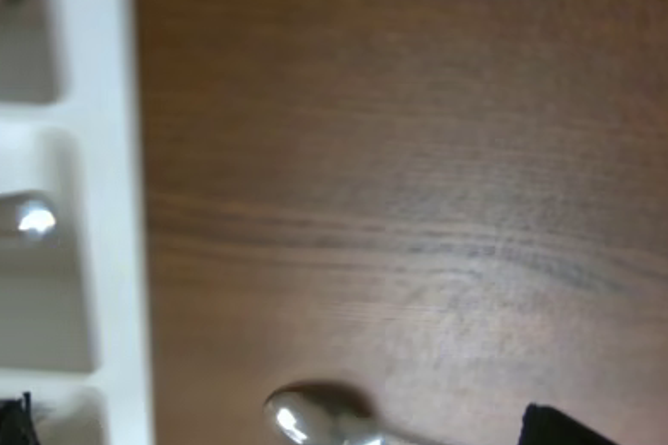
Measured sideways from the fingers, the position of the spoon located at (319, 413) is 0.9 inches right.
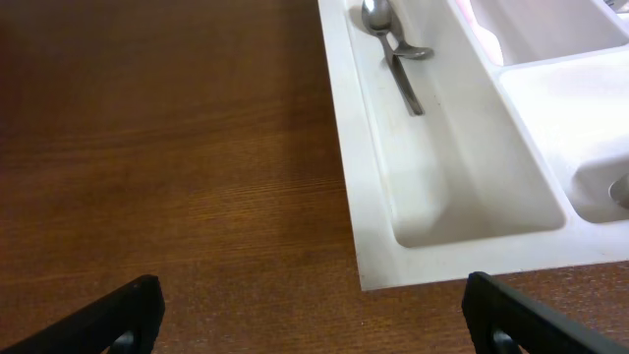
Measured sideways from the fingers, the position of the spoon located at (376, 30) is 2.2 inches right.
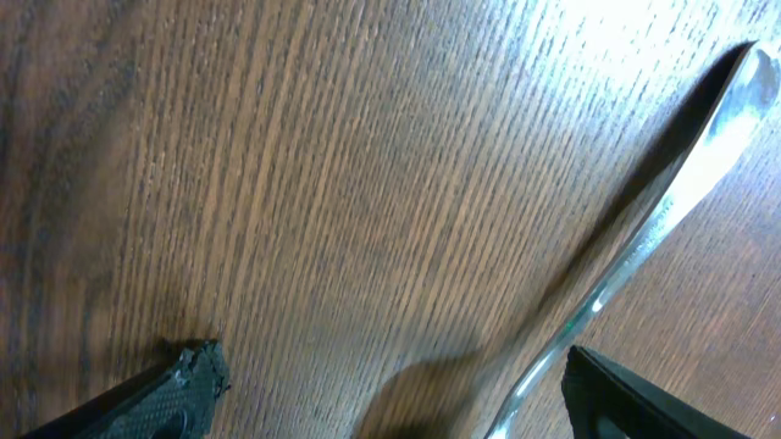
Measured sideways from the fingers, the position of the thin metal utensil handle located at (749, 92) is 3.7 inches right.
